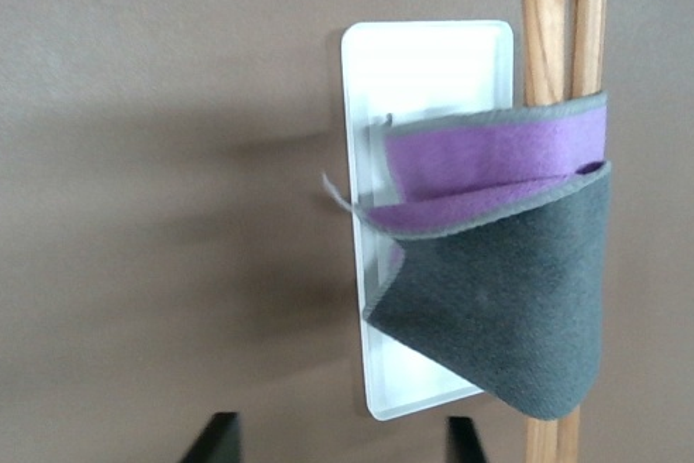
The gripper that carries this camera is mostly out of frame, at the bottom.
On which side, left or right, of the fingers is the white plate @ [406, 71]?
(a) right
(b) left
a
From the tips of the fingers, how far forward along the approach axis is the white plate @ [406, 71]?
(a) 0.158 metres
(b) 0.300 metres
a
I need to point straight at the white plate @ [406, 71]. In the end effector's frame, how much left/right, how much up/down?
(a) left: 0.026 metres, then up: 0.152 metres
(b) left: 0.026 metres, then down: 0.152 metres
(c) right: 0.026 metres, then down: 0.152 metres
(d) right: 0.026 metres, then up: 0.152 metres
d
